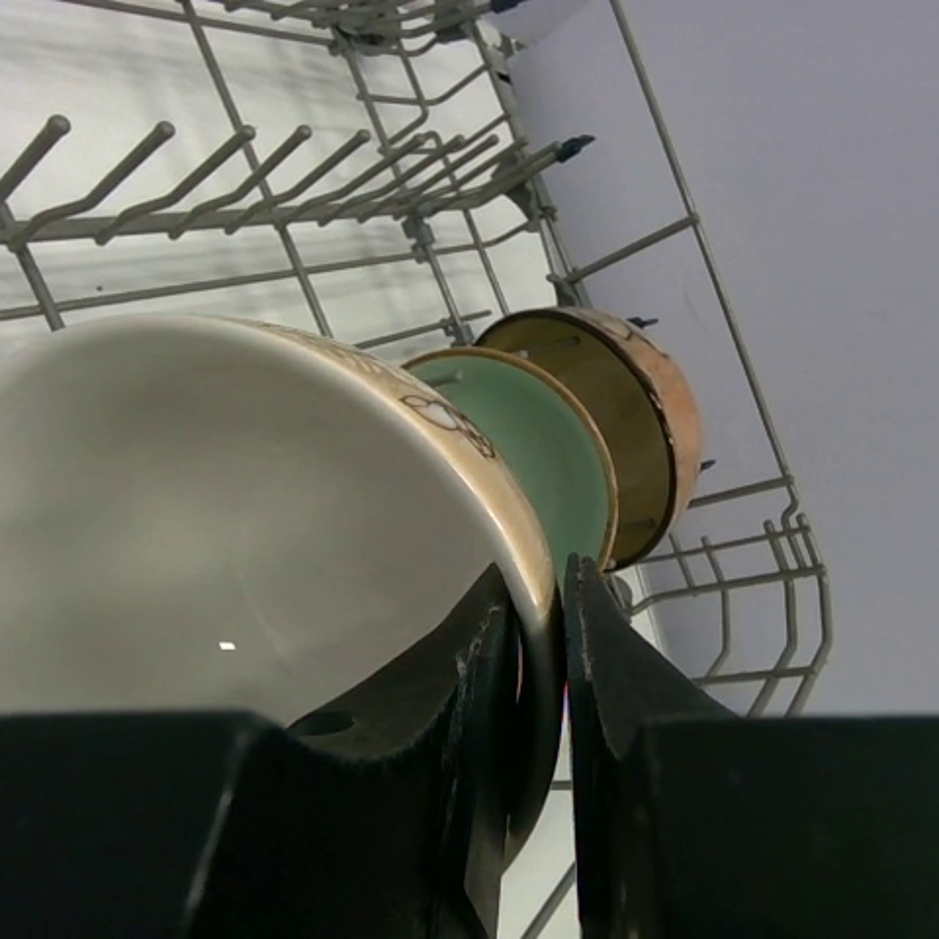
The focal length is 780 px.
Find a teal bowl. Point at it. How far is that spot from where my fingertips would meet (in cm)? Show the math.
Where the fingertips would meet: at (543, 575), depth ≈ 14.9 cm
Teal bowl: at (542, 431), depth ≈ 31.6 cm
Forward = object depth − fingertip depth = 31.6 − 14.9 = 16.7 cm
Right of the fingertips ≈ -0.6 cm
Down from the fingertips ≈ -3.7 cm
Straight-line distance = √(forward² + right² + down²) = √(16.7² + (-0.6)² + (-3.7)²) = 17.1 cm
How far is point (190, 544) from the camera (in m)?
0.165
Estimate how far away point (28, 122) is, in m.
0.300
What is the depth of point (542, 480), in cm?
32.5
